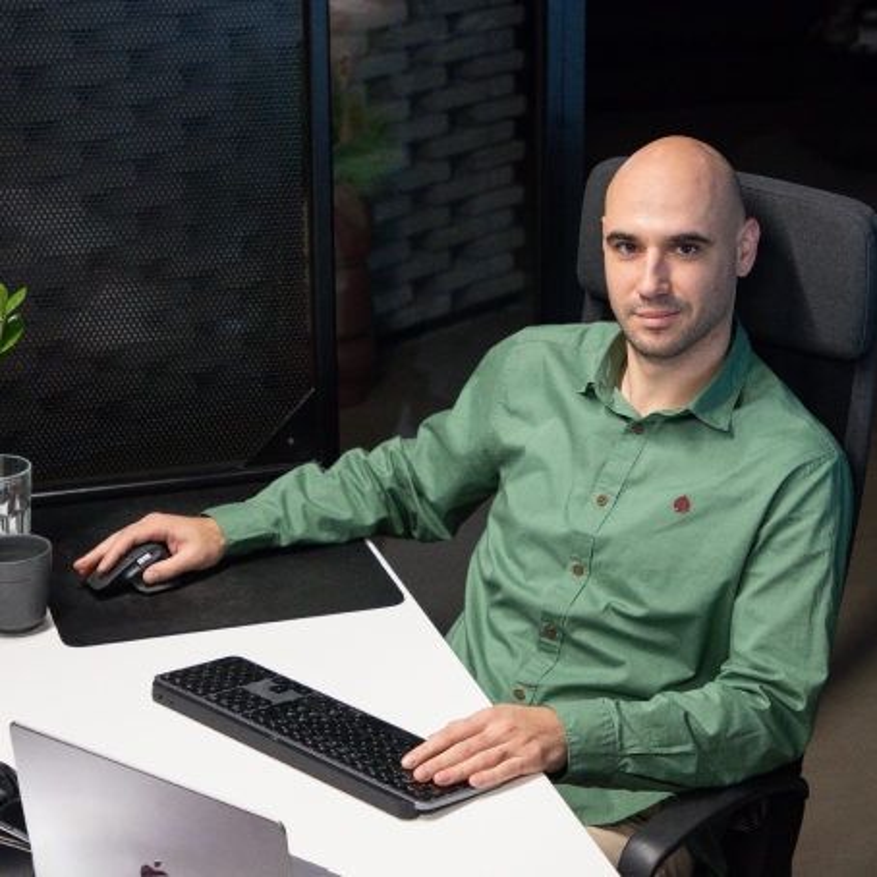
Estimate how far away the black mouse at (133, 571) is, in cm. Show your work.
Endpoints: (84, 580), (169, 556)
Real size ≈ 10.5 cm
Apparent size = √((169 − 84)² + (580 − 556)²) = 88 px
Focal length ≈ 1760 px
Depth = focal length × real size / apparent size = 1760 × 10.5 / 88 = 210.0 cm
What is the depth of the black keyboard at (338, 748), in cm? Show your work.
Endpoints: (179, 669), (461, 803)
Real size ≈ 31.1 cm
Apparent size = √((461 − 179)² + (803 − 669)²) = 312 px
Depth = focal length × real size / apparent size = 1760 × 31.1 / 312 = 175.4 cm
